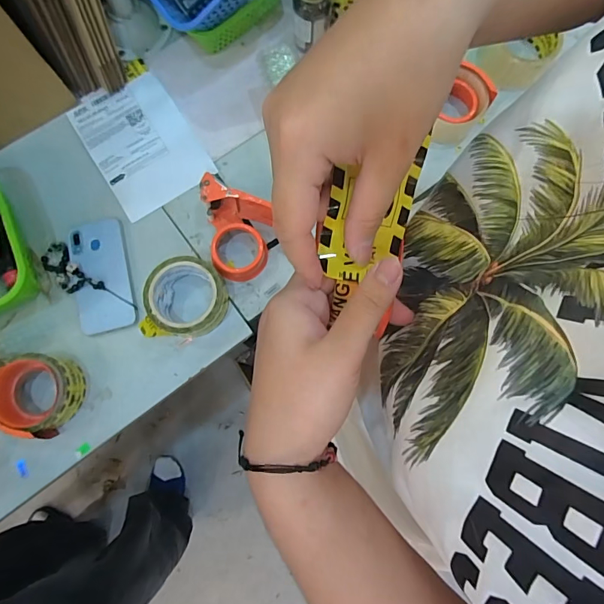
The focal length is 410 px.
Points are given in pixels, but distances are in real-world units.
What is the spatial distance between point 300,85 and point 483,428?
0.16m

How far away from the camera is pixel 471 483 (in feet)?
0.53

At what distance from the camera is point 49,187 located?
0.59 m

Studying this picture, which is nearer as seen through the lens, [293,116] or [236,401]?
[293,116]

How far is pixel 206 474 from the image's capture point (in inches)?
47.62

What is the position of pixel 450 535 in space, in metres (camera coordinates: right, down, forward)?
(0.060, 0.094, 0.165)

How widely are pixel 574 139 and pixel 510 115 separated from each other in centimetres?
4.5

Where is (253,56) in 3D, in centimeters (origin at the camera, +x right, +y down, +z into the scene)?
(-7.4, -37.4, 62.3)

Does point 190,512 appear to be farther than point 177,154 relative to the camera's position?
Yes

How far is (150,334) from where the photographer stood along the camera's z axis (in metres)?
0.51

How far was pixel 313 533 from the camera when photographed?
20.7cm

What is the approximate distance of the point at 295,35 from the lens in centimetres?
61.9

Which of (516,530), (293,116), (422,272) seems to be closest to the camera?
(516,530)

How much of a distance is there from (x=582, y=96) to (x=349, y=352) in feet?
0.54

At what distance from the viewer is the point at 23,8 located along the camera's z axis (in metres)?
0.50

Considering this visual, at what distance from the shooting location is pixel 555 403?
0.15 meters

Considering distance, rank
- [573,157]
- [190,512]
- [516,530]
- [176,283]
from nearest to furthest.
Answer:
[516,530]
[573,157]
[176,283]
[190,512]

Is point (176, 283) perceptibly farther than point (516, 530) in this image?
Yes

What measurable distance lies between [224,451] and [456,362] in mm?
1165

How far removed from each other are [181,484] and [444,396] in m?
1.19

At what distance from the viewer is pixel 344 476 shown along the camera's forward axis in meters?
0.23

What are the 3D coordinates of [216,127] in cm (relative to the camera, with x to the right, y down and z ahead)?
(-12.9, -26.2, 61.3)

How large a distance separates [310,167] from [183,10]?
0.47 meters
